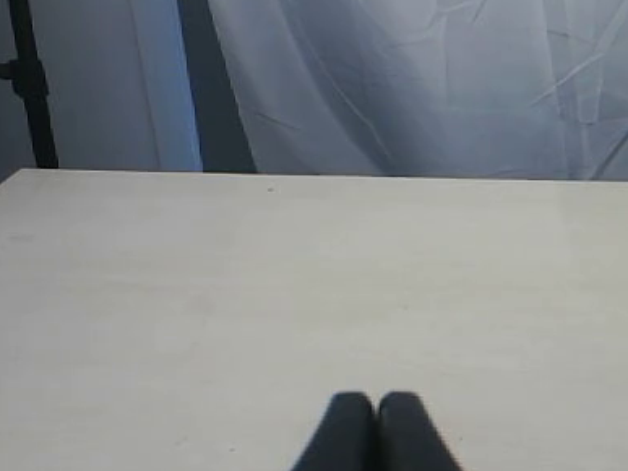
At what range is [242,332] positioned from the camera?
1.651 feet

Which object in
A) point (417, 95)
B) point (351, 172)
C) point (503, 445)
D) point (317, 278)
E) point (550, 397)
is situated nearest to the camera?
point (503, 445)

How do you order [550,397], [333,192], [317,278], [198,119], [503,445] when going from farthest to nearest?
[198,119] > [333,192] > [317,278] > [550,397] > [503,445]

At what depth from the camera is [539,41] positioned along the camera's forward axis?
78.2 centimetres

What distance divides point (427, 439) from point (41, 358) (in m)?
0.43

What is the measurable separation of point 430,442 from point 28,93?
0.82 meters

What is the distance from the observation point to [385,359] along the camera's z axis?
0.47m

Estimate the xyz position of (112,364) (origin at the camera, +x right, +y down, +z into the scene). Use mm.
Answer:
(-118, 76, 481)

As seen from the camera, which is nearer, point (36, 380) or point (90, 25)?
point (36, 380)

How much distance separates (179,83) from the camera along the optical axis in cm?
106.4

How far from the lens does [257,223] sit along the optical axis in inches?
25.17

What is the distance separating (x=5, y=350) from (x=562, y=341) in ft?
1.11

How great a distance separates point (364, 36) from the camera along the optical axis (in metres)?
0.86

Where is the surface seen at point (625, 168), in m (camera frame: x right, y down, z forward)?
(0.328, -0.071, 0.823)

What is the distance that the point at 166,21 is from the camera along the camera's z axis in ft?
3.36

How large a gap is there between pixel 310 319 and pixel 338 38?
460 mm

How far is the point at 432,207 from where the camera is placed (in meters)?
0.65

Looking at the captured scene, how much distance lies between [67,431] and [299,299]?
0.17m

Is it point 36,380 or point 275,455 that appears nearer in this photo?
point 275,455

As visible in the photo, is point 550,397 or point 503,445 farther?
point 550,397

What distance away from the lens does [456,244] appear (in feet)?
1.92

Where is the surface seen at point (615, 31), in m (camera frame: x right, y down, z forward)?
(0.291, -0.196, 0.756)

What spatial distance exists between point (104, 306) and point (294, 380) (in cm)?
15.8
